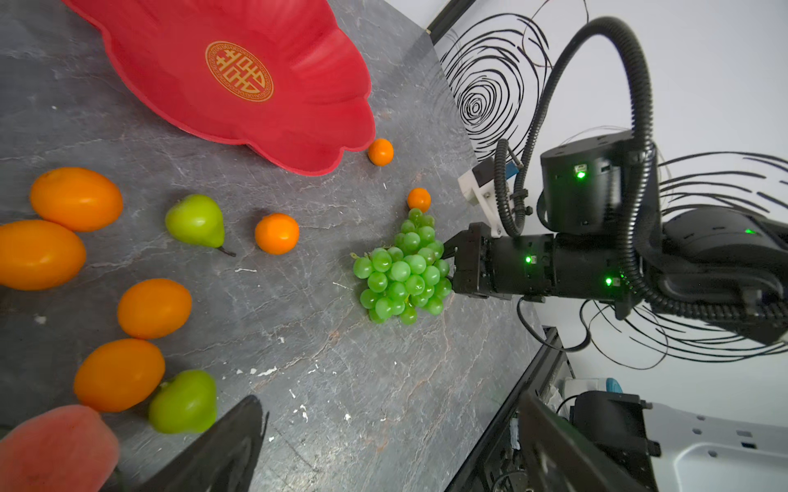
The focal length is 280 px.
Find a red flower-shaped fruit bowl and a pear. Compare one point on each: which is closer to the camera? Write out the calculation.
Red flower-shaped fruit bowl: at (250, 72), depth ≈ 27.4 cm
Pear: at (195, 222), depth ≈ 17.9 cm
Compare the depths: 17.9 < 27.4
Closer to the camera: pear
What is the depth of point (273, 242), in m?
0.214
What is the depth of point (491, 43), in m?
0.630
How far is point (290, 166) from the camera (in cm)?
21.3
